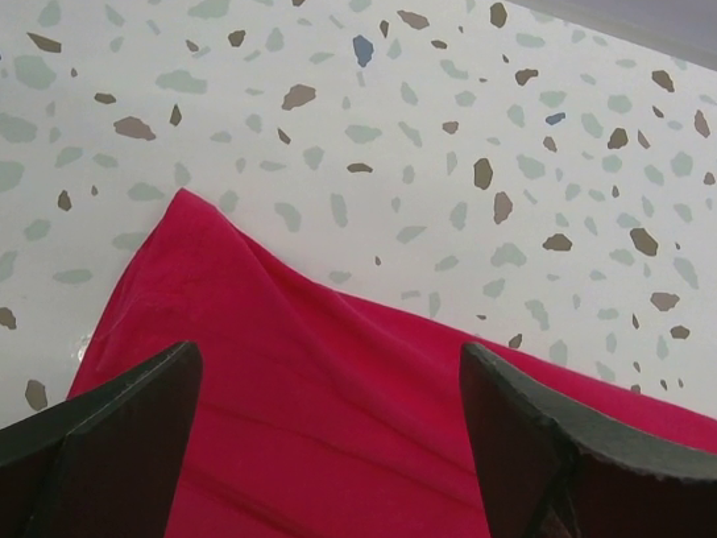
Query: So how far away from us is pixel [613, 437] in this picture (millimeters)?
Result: About 81mm.
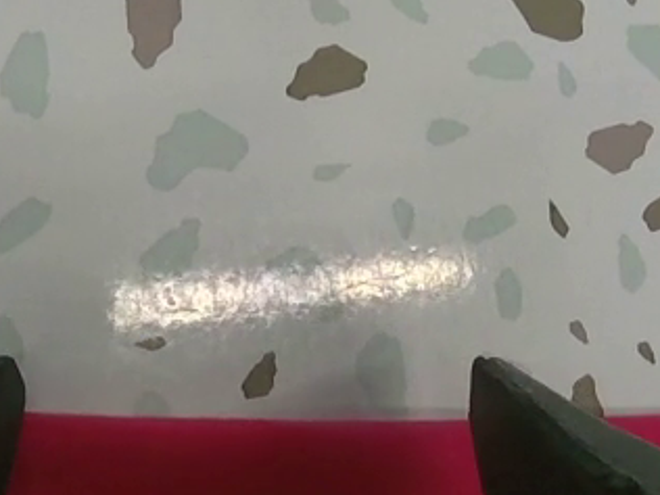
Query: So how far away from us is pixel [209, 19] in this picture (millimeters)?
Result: About 172mm.
